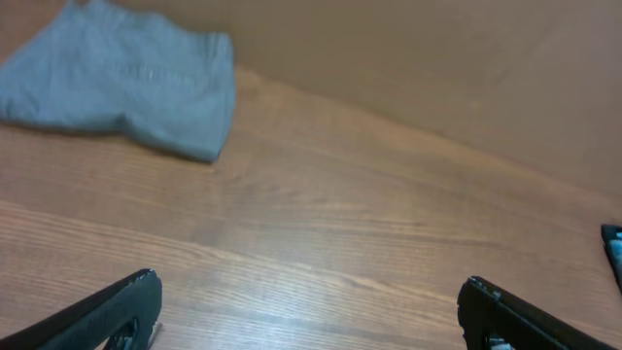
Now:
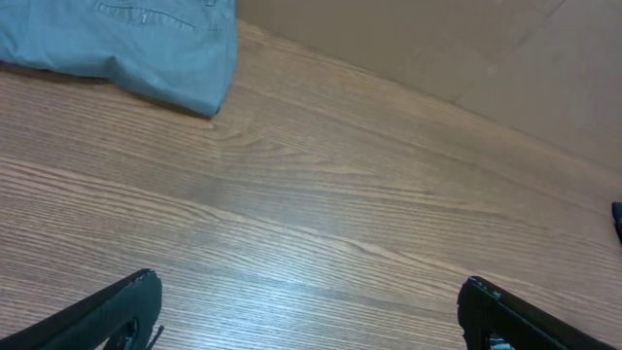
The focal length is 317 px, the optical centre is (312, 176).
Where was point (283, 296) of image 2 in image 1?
[280, 331]
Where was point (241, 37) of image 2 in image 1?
[239, 83]
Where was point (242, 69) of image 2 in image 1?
[240, 114]
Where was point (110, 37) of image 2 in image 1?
[120, 95]
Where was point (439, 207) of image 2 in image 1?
[429, 238]
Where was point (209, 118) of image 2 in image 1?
[210, 163]
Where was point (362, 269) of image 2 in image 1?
[354, 303]
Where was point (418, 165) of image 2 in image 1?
[408, 198]
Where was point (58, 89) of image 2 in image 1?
[74, 143]
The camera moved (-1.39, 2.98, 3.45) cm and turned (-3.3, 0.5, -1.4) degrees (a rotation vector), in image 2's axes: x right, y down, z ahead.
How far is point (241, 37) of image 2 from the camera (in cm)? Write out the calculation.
Match in image 1: (239, 83)
Lens distortion: small
With the camera's turn undone = (239, 83) rotated by (3.3, -0.5, 1.4) degrees = (237, 61)
Disparity in y = 61 - 37 = 24 px
Pixels from centre = 61 - 176 = -115 px
Depth = (focal length * move down - pixels from centre * move ahead) / disparity = (317 * 2.98 - (-115) * 3.45) / 24 = (944.66 - (-396.75)) / 24 = 1341.41 / 24 = 55.9 cm
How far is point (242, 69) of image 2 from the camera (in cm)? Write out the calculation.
Match in image 1: (240, 114)
Lens distortion: small
With the camera's turn undone = (240, 114) rotated by (3.3, -0.5, 1.4) degrees = (238, 93)
Disparity in y = 93 - 69 = 24 px
Pixels from centre = 93 - 176 = -83 px
Depth = (focal length * move down - pixels from centre * move ahead) / disparity = (317 * 2.98 - (-83) * 3.45) / 24 = (944.66 - (-286.35)) / 24 = 1231.01 / 24 = 51.3 cm
